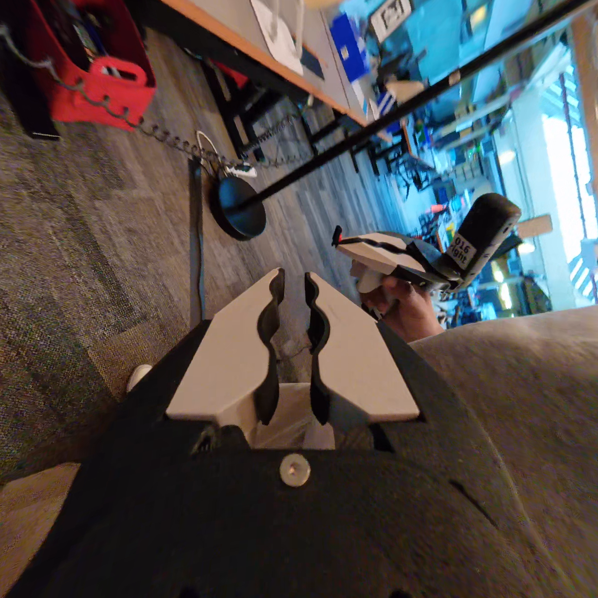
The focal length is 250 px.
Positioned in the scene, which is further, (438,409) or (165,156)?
(165,156)

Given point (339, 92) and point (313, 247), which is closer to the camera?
point (339, 92)

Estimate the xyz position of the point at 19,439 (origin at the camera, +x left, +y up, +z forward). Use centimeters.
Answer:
(78.0, -39.3, 70.1)

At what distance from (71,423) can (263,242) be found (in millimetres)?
1281

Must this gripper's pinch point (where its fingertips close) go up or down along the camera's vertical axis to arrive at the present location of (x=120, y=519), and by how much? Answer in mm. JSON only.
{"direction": "down", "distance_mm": 53}

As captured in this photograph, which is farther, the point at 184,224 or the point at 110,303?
the point at 184,224

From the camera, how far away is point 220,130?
1585 mm

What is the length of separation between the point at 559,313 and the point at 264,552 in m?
0.378

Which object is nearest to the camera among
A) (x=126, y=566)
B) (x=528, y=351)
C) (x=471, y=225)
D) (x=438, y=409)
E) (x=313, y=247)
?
(x=126, y=566)

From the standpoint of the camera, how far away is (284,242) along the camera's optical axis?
1.895 metres

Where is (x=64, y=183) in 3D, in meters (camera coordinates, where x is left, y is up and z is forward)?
(0.840, 0.414, 0.898)

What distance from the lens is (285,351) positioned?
1660 mm

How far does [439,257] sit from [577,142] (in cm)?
649.2

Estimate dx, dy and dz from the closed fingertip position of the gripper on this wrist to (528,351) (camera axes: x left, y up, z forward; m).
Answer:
(-0.211, -0.063, 0.079)

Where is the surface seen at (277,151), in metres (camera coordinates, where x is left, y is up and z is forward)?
(0.174, 1.223, 2.080)

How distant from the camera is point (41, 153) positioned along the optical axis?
0.865 m

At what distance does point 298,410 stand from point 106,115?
4.247 ft

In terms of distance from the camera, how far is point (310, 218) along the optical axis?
2.288 m

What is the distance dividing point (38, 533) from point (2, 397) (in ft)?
1.388

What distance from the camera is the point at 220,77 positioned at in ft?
5.508

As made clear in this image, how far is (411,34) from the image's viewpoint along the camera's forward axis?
4493mm

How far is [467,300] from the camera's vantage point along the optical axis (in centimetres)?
443.5

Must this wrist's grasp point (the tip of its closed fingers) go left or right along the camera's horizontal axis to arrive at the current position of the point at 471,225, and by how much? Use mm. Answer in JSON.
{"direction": "right", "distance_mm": 193}

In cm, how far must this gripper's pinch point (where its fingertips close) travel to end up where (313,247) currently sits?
212.4

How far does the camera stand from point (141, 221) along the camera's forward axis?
3.564 ft

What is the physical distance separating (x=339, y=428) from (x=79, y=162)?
1331 mm

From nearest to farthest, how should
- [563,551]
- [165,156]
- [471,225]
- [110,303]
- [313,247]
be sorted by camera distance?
[563,551] < [471,225] < [110,303] < [165,156] < [313,247]
